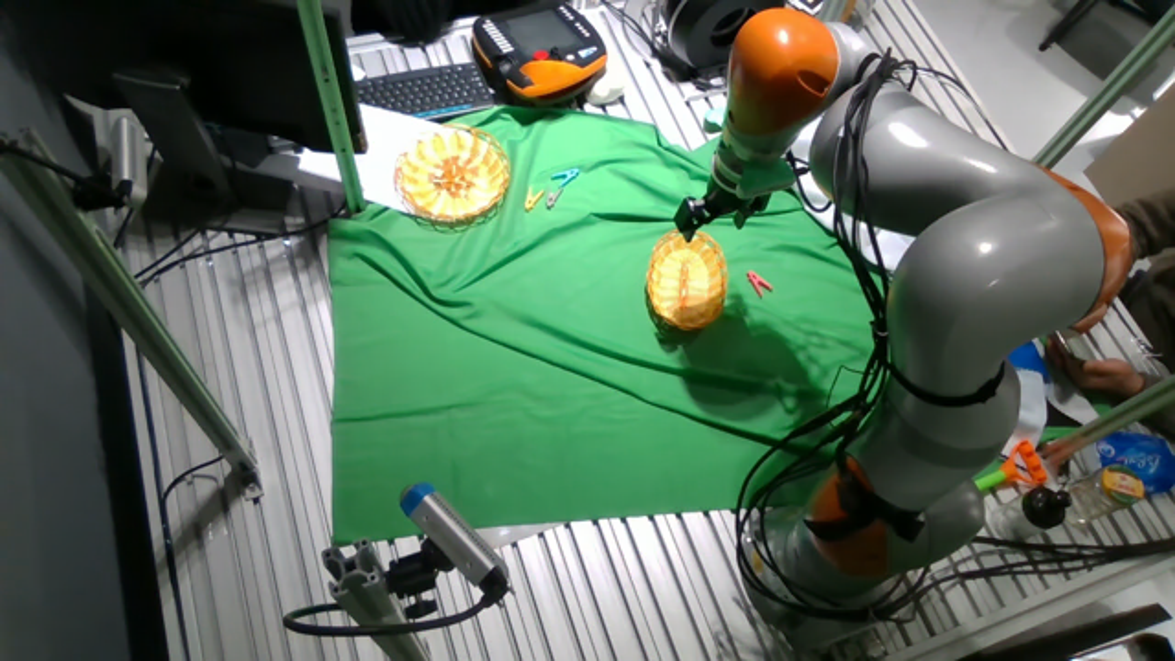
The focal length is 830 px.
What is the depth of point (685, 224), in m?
1.256
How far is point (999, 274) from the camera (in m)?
0.686
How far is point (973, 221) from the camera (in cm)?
71.9
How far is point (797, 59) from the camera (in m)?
0.938
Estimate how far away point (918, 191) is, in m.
0.816
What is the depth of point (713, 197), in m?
1.218
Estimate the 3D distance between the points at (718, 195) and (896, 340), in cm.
48.6
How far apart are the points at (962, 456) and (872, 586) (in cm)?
22.4
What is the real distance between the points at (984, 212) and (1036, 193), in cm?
5.2
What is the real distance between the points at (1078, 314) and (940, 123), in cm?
22.8
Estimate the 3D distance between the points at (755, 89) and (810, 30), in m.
0.087
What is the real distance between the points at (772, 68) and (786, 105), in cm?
5.4
